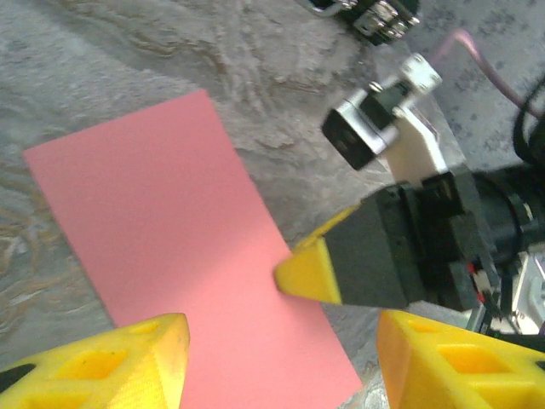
<question>What is the remaining forward travel for the fingers to reach the paper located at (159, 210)?</question>
<answer>0.10m</answer>
<question>how far left or right do the fingers have to go to be in line with the paper</question>
<answer>0.07m left</answer>
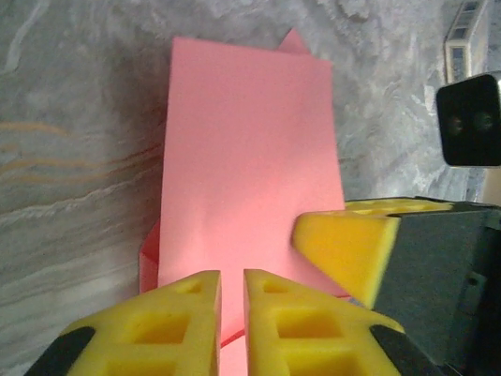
<question>What is the remaining forward travel for the fingers to reach the pink paper located at (226, 111)?</question>
<answer>0.04m</answer>
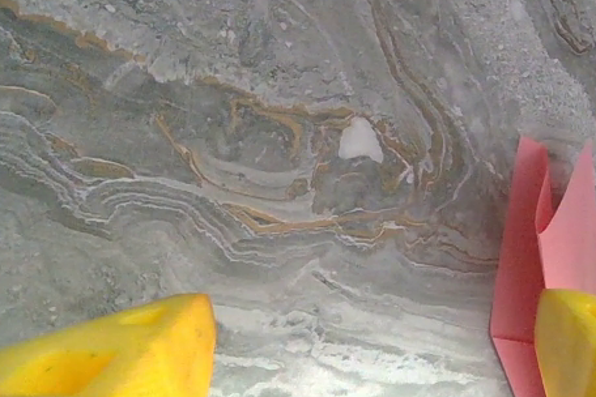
<question>What is the remaining forward travel for the fingers to reach the paper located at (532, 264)?</question>
<answer>0.14m</answer>
